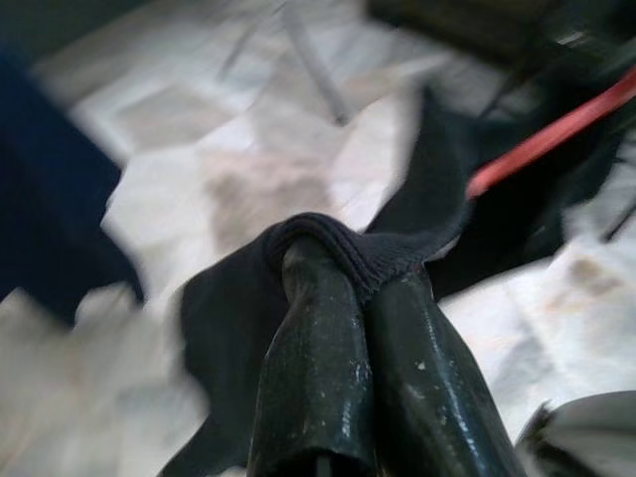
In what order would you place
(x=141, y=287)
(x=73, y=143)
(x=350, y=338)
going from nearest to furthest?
(x=350, y=338), (x=73, y=143), (x=141, y=287)

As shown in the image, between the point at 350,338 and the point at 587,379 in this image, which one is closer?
the point at 350,338

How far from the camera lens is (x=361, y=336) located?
6.3 cm

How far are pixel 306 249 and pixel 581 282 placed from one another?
3.584ft

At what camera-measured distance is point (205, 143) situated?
1137mm

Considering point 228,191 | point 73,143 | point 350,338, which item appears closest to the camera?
point 350,338

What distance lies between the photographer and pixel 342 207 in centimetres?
103.8

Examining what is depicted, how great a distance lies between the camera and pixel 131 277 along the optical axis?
0.721 meters

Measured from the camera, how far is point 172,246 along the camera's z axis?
0.953 metres

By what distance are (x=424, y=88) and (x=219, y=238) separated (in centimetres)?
86.4

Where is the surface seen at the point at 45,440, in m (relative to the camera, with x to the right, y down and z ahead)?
(-0.530, 0.385, 0.765)

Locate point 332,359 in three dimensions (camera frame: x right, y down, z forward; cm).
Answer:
(0.1, 1.7, 5.7)

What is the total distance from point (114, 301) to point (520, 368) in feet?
2.918

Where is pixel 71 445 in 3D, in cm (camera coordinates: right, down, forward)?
(-47.8, 39.3, 76.1)

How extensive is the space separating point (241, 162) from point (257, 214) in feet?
0.599

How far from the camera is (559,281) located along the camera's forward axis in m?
0.968

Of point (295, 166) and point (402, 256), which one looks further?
point (295, 166)

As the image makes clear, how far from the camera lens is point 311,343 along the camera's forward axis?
5.9 centimetres

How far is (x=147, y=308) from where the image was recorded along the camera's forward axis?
878 mm

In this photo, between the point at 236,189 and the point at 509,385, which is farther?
the point at 236,189

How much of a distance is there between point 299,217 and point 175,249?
91.9 centimetres

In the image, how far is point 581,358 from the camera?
87.1cm

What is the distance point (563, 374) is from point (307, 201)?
0.699 meters
